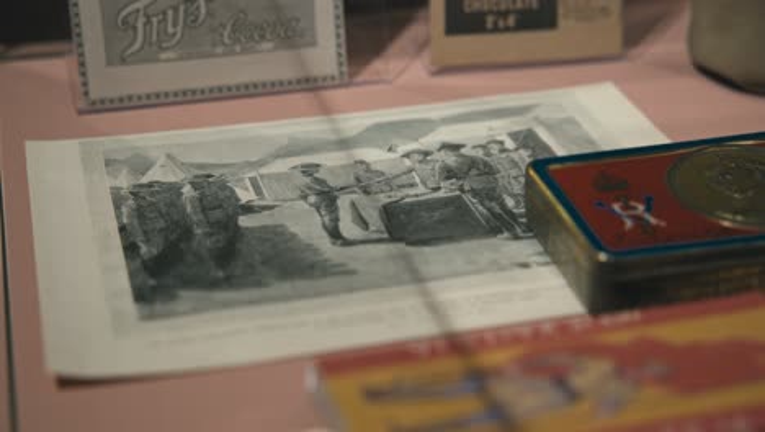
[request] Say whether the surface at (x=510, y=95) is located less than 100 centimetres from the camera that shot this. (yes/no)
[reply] Yes.
